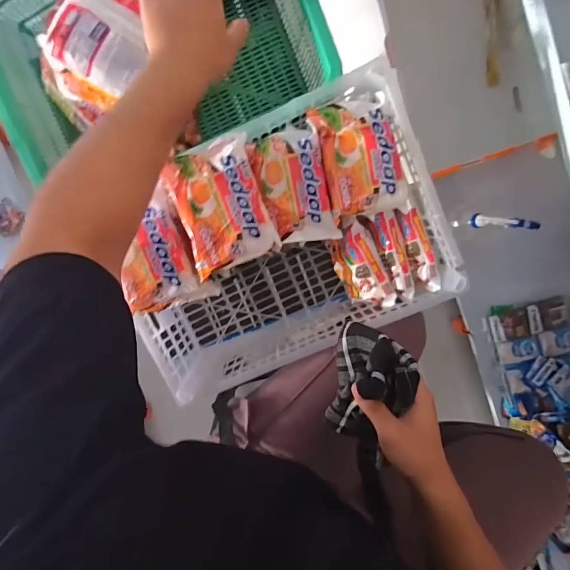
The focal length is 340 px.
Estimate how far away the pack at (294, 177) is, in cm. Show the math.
Opposite edges: (283, 128), (312, 242)
Physical span: about 15.3 cm
Span in pixels = sqrt((312 - 283)^2 + (242 - 128)^2) = 118 px
Depth = focal length * physical span / span in pixels = 340 * 15.3 / 118 = 44.1 cm
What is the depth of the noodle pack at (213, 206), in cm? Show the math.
Opposite edges: (200, 151), (243, 263)
Physical span: about 14.7 cm
Span in pixels = sqrt((243 - 200)^2 + (263 - 151)^2) = 120 px
Depth = focal length * physical span / span in pixels = 340 * 14.7 / 120 = 41.6 cm
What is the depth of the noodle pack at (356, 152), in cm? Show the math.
Opposite edges: (343, 103), (375, 213)
Physical span: about 14.8 cm
Span in pixels = sqrt((375 - 343)^2 + (213 - 103)^2) = 115 px
Depth = focal length * physical span / span in pixels = 340 * 14.8 / 115 = 43.8 cm
